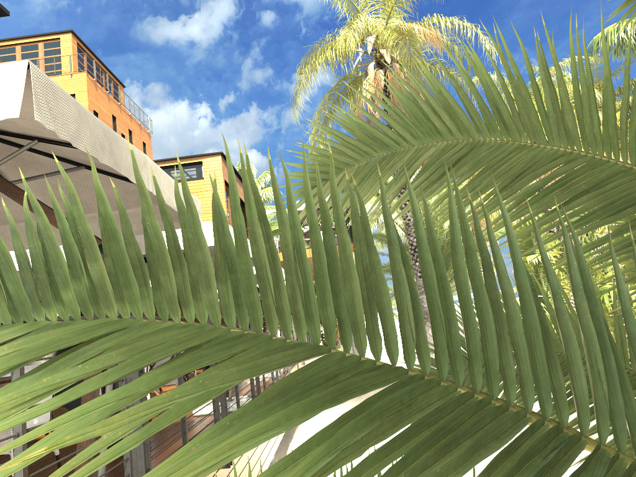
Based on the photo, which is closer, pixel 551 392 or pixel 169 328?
pixel 551 392

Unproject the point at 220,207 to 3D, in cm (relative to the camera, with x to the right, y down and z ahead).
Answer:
(-14, -3, 80)

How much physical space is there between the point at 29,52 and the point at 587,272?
3588cm

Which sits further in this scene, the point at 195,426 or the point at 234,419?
the point at 195,426

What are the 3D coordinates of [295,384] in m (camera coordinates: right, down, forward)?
(-0.02, 0.15, 0.54)

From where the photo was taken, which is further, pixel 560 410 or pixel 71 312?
pixel 71 312

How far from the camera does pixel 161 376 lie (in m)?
0.54

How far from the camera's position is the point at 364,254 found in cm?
70

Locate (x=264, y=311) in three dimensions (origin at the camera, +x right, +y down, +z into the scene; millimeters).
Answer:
(-63, 97, 643)

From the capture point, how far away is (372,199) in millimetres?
47239

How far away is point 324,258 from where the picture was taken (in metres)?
0.67

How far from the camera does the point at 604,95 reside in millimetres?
1242

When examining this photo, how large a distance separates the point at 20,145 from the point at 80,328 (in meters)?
3.27

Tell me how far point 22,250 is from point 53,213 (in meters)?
2.46

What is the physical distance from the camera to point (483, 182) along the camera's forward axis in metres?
1.38

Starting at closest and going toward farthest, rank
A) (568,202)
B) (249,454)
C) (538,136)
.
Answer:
(568,202)
(538,136)
(249,454)

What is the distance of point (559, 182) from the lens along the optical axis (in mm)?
1248

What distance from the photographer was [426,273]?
66 cm

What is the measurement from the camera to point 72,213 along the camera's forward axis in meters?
0.83

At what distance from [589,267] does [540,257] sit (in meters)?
8.08

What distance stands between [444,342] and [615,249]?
680mm

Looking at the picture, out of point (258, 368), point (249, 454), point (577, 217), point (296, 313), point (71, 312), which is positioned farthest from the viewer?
point (577, 217)

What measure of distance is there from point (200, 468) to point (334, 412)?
52.4 feet
